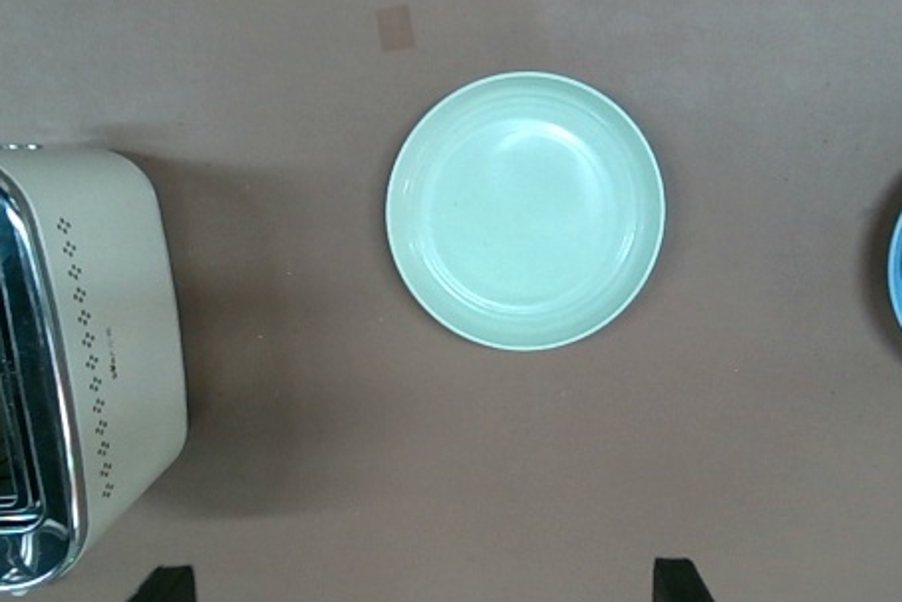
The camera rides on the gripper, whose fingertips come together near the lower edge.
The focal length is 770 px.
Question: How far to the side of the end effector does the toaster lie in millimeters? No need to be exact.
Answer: 213 millimetres to the left

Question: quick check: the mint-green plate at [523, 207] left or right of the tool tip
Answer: right

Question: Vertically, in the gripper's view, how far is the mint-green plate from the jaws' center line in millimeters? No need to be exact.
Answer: 84 millimetres up

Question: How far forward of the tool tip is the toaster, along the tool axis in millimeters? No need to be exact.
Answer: 283 millimetres

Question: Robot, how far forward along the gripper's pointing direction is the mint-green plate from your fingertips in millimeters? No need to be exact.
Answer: 412 millimetres

